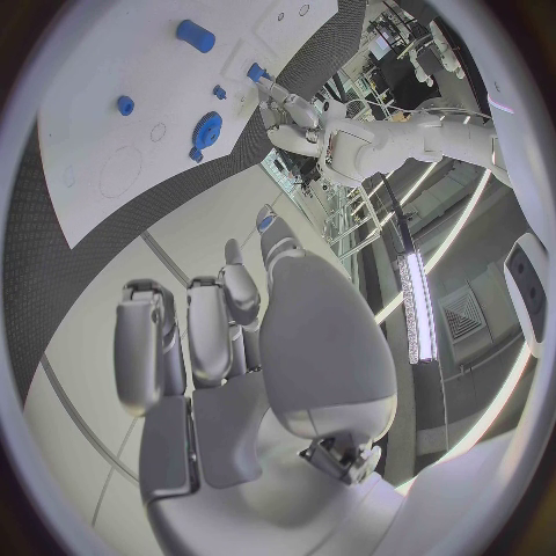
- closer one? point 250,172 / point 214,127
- Point 214,127 sits closer.
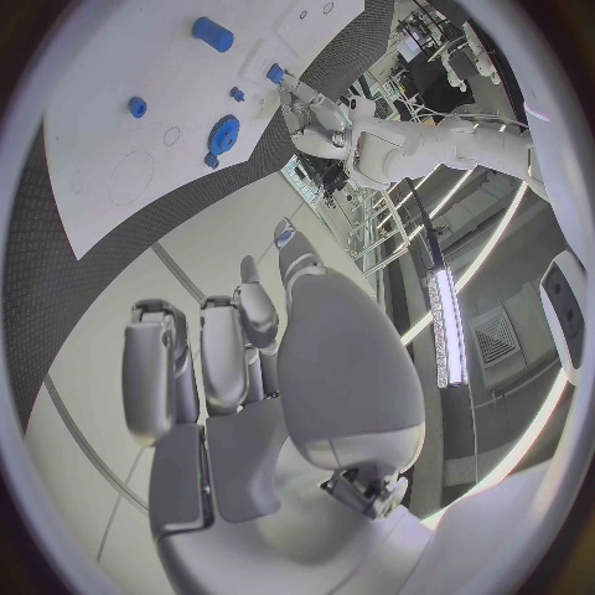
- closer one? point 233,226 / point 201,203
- Point 201,203 sits closer.
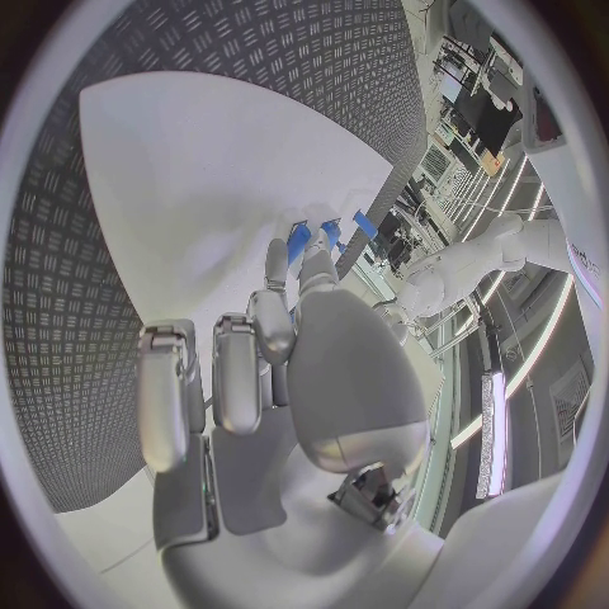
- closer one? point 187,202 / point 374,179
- Point 187,202 sits closer.
